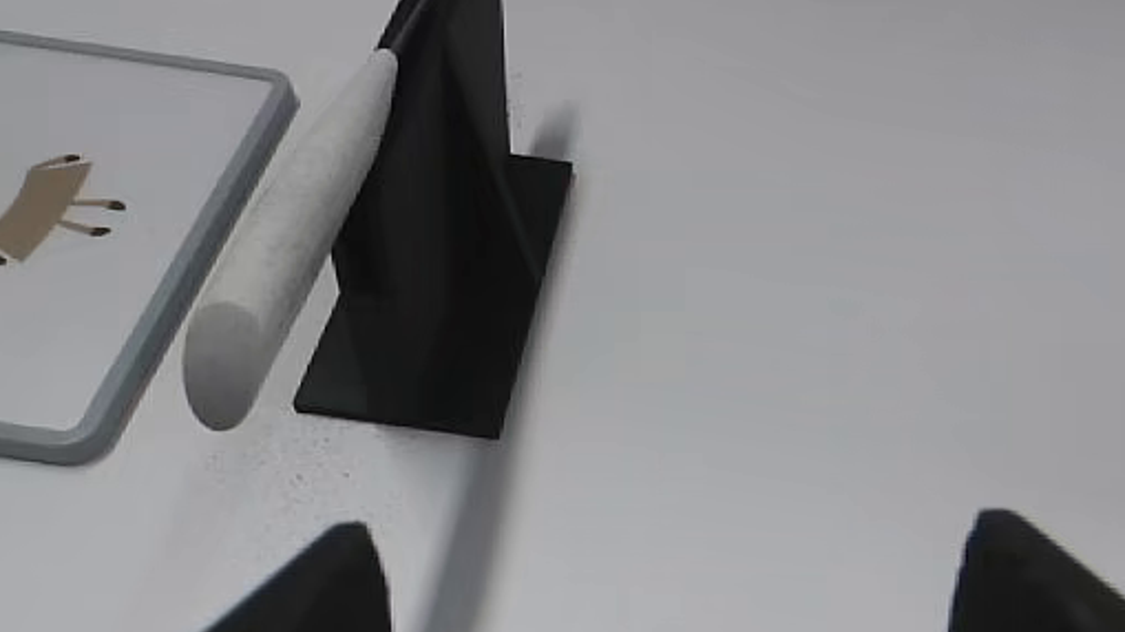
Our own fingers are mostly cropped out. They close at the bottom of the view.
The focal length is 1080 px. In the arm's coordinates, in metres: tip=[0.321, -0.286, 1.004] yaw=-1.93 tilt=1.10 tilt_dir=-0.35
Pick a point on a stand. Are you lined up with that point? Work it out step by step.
Stand: pixel (454, 219)
Spot straight below the gripper: below the picture
Error right in the picture ≈ -0.080 m
Error up in the picture ≈ 0.244 m
Picture right, in the arm's axes = (cos(yaw), sin(yaw)) = (cos(-1.93), sin(-1.93)) = (-0.352, -0.936)
Picture up, in the arm's axes = (-sin(yaw), cos(yaw)) = (0.936, -0.352)
Move = error right × picture right + error up × picture up = -0.080 × (-0.352, -0.936) + 0.244 × (0.936, -0.352) = (0.257, -0.011) m
Target = tip + move = (0.321, -0.286) + (0.257, -0.011) = (0.578, -0.297) m
Length of the move = √(0.257² + (-0.011)²) = 0.257 m
Lined up (within 0.02 m)? 0.257 ≥ 0.02, so no
